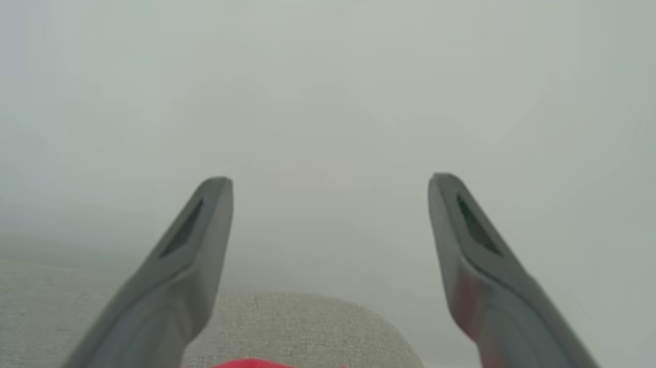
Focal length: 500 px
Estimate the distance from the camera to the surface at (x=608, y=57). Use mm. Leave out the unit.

473

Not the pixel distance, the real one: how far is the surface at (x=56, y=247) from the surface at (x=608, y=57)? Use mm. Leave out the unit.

581

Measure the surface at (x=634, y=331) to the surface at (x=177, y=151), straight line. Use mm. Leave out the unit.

695

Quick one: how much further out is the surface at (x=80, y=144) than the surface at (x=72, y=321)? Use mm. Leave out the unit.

119

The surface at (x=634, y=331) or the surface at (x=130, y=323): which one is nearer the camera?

surface at (x=130, y=323)

